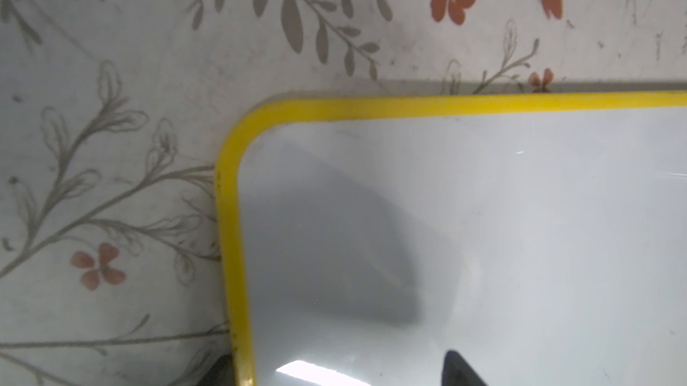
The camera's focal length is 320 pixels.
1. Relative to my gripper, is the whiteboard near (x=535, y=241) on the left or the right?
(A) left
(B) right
B
